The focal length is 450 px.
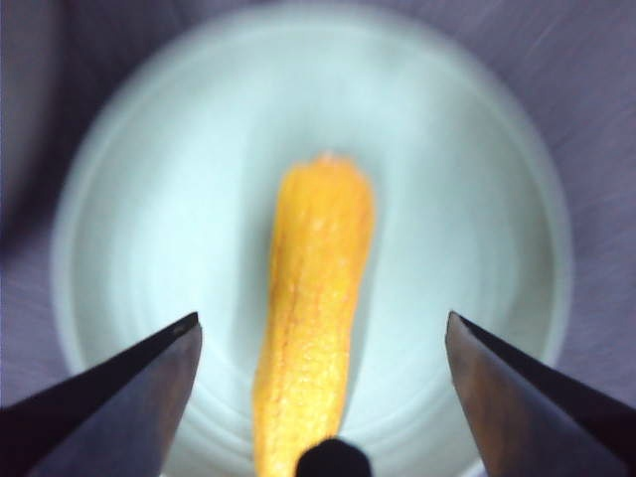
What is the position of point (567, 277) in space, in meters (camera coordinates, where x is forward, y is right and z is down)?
(0.215, 0.116, 0.019)

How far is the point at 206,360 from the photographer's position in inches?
7.62

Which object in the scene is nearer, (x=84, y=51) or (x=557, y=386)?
(x=557, y=386)

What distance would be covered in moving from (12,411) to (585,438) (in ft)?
0.288

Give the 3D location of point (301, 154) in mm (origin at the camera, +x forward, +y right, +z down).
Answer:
(198, -11, -37)

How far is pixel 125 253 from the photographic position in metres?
0.184

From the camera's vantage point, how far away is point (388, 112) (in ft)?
0.648

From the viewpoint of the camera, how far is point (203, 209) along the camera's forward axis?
0.633ft

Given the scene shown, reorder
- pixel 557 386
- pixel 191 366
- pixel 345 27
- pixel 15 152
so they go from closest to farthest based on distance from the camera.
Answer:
pixel 557 386
pixel 191 366
pixel 15 152
pixel 345 27

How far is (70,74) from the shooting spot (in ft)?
0.629

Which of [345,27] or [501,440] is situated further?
[345,27]

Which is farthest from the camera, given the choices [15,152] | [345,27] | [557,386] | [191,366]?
[345,27]

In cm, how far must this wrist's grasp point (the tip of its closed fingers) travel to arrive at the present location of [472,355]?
4.2

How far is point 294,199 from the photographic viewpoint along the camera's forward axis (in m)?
0.166

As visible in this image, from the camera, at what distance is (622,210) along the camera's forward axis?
21.9 centimetres

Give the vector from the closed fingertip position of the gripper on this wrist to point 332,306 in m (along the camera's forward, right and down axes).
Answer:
(0.031, 0.002, 0.000)

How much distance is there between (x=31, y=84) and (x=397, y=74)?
13.5 cm

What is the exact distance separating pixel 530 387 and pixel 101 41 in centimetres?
20.6

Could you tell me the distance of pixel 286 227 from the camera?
6.57 inches

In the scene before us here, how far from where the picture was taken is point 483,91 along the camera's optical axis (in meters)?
0.184

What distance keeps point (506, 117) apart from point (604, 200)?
0.248ft

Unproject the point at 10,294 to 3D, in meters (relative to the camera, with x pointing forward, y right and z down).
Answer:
(0.190, -0.133, 0.024)

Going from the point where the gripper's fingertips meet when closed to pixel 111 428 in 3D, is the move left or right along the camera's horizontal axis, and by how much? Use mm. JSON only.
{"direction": "left", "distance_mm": 40}

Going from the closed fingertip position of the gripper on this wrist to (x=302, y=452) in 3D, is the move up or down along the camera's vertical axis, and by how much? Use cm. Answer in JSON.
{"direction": "down", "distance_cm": 5.5}

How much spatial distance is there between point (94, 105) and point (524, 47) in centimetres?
19.7

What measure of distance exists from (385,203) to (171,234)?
94mm

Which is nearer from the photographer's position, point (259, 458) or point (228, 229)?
point (259, 458)
